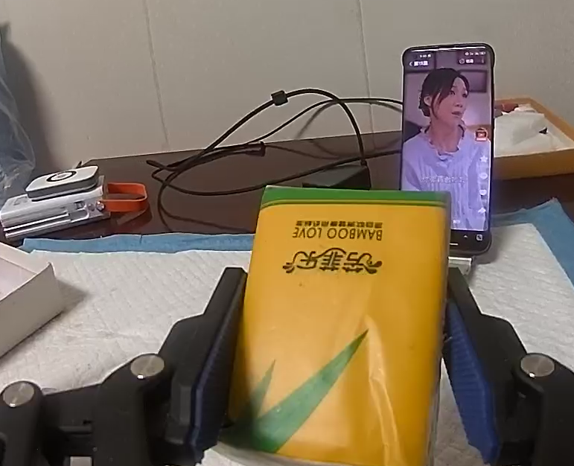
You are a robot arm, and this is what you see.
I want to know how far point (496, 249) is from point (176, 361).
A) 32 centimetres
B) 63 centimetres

A

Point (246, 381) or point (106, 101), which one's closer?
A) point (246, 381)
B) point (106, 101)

A

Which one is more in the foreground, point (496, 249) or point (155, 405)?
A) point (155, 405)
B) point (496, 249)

A

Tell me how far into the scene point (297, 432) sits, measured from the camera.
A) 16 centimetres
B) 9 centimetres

B

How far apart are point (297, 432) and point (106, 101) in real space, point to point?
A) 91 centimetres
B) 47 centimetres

A

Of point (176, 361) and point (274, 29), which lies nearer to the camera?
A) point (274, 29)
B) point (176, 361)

B

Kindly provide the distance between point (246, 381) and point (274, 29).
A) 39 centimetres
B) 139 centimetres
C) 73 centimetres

C

